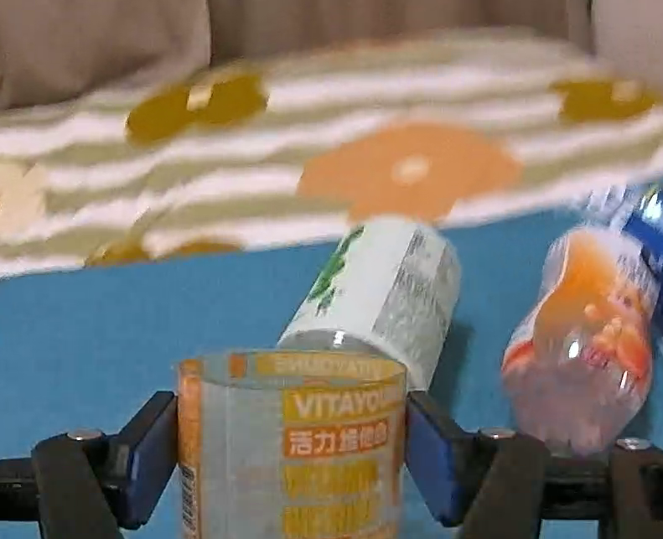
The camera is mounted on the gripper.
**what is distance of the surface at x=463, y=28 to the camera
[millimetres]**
approx. 1272 mm

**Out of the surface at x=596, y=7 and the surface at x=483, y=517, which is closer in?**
the surface at x=483, y=517

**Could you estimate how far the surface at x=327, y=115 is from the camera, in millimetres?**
approx. 917 mm

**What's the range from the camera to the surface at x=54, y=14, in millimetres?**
approx. 1222 mm

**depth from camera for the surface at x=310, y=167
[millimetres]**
approx. 802 mm

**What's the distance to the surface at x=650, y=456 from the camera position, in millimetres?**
approx. 83 mm

